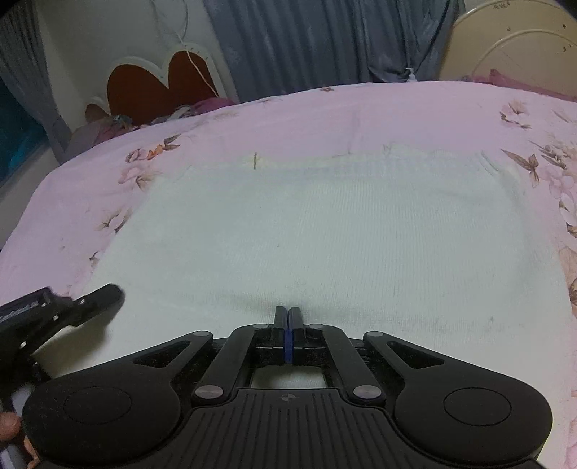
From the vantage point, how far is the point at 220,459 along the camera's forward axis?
0.04 meters

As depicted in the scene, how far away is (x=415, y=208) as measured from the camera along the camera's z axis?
187 millimetres

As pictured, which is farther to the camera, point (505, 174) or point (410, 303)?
point (505, 174)

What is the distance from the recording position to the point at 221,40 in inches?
44.38

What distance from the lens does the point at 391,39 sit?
3.116 ft

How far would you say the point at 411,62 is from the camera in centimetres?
99.8

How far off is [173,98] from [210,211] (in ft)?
5.44

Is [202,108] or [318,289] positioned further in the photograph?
[202,108]

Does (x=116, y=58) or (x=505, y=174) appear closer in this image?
(x=505, y=174)

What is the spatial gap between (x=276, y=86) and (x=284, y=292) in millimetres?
1455

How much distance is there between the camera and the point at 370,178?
0.722 ft

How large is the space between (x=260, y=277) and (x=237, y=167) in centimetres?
15.7

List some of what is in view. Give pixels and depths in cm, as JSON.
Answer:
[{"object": "red heart-shaped headboard", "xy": [162, 87], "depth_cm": 139.5}, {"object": "pink floral bedsheet", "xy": [325, 115], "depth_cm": 31.8}, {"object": "small white knit garment", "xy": [325, 231], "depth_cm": 19.8}]

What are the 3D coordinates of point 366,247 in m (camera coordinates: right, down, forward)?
(0.056, 0.000, 0.180)

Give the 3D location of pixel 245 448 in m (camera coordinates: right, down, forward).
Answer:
(-0.008, 0.038, 0.041)

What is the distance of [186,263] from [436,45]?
144.1cm

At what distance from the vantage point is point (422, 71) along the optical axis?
984 mm

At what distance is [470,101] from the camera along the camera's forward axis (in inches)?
10.65
